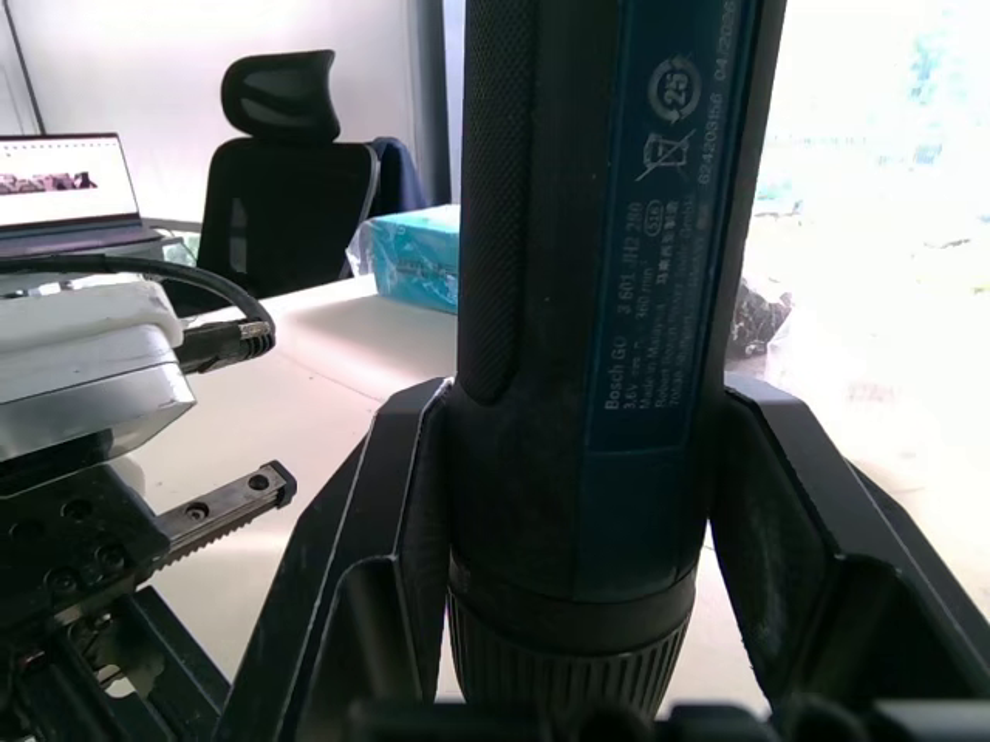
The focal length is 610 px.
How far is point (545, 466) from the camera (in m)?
0.072
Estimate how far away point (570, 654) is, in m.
0.080
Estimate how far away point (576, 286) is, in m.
0.065
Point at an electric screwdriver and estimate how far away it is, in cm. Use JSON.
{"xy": [610, 161], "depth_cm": 6.1}
